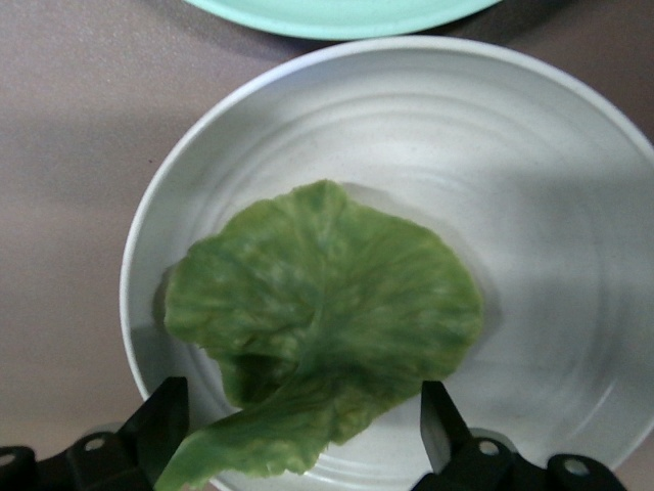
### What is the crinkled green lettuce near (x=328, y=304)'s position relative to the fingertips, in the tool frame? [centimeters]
1.0 to the right, 4.3 up, 1.1 back

